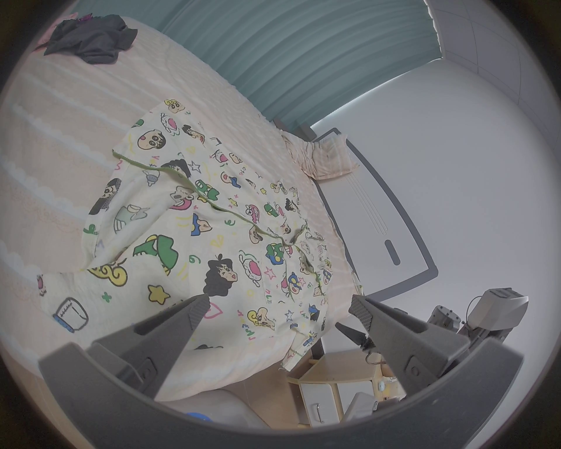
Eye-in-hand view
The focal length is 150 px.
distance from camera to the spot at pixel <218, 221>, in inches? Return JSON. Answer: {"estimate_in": 8.9}
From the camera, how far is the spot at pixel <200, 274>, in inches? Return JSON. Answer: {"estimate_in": 6.5}
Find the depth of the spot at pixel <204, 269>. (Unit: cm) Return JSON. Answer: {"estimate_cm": 17.4}
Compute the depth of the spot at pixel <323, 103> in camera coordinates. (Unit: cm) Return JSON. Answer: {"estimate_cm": 134.8}
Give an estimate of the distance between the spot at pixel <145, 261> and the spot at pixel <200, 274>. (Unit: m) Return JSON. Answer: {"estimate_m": 0.065}
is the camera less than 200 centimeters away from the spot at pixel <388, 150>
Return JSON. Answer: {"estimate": true}
